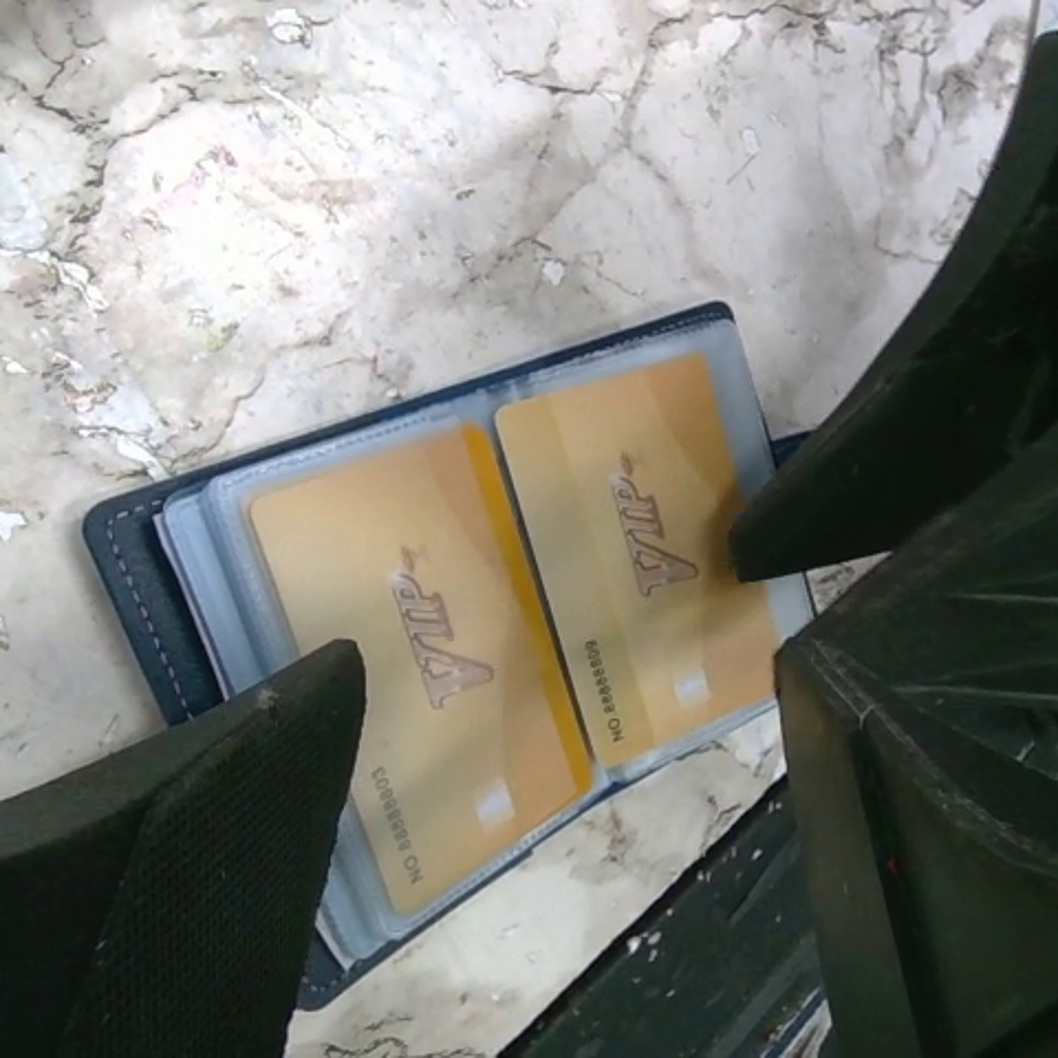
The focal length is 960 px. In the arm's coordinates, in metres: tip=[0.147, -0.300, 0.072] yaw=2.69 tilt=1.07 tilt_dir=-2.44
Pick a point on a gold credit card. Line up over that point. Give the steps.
Gold credit card: pixel (391, 545)
Spot straight below the gripper: (421, 645)
Gap right in the image ≈ -0.007 m
Gap up in the image ≈ 0.020 m
Image right, in the arm's axes = (cos(yaw), sin(yaw)) = (cos(2.69), sin(2.69)) = (-0.900, 0.436)
Image up, in the arm's axes = (-sin(yaw), cos(yaw)) = (-0.436, -0.900)
Move = gap right * image right + gap up * image up = -0.007 * (-0.900, 0.436) + 0.020 * (-0.436, -0.900) = (-0.002, -0.021) m
Target = tip + move = (0.147, -0.300) + (-0.002, -0.021) = (0.145, -0.321) m
Length of the move = sqrt((-0.002)^2 + (-0.021)^2) = 0.021 m
Lined up already (within 0.02 m)? 0.021 >= 0.02, so no
